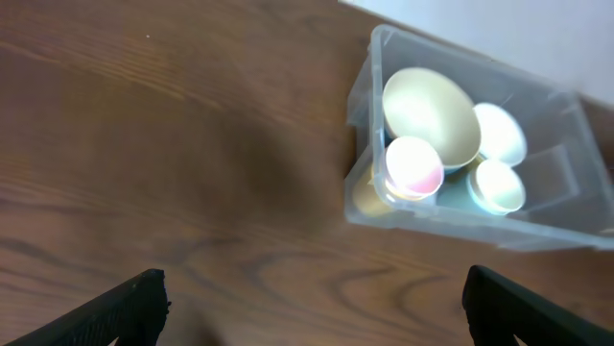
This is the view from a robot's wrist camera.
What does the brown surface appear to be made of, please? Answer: It appears to be made of wood, or something with a wood-grain finish.
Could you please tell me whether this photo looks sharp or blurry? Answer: The photo looks rather soft and blurry, with little fine detail.
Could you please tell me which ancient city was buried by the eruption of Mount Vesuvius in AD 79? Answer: Pompeii, along with nearby Herculaneum.
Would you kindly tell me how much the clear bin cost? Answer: Sorry, the photo can't show that.
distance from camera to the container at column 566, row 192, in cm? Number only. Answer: 49.7
